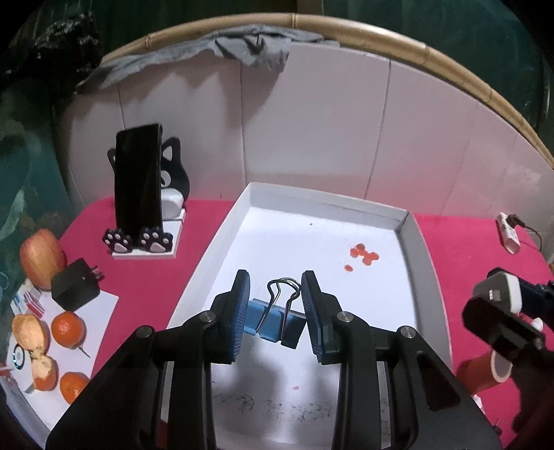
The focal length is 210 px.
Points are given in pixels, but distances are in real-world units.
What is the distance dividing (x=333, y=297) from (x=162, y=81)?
0.321 metres

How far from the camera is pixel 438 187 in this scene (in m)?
0.305

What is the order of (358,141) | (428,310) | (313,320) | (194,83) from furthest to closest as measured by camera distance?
(358,141), (194,83), (428,310), (313,320)

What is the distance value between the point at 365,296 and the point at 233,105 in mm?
289

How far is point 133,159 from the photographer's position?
0.739 feet

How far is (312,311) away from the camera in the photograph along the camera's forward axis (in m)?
0.086

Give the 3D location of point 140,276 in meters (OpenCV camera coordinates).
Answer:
(-0.166, 0.061, 0.224)

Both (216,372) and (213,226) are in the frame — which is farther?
(213,226)

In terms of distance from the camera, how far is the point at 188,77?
0.710ft

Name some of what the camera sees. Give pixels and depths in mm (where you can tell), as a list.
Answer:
- cat-shaped stand (179,180): 279 mm
- black adapter (76,286)
- white shallow tray (327,201): 302 mm
- apple (42,258)
- orange tape roll (488,372)
- blue binder clip (274,320): 106 mm

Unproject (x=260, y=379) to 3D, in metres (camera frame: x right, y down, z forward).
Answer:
(-0.012, 0.133, 0.152)

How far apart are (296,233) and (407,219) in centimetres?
17.3

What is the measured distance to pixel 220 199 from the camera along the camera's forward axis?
1.122 feet

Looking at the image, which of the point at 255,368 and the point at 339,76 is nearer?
the point at 255,368

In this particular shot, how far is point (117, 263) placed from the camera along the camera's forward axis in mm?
231

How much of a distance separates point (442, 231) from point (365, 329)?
14.42 inches

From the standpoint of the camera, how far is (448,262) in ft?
0.822

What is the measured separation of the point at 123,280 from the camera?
0.705 ft
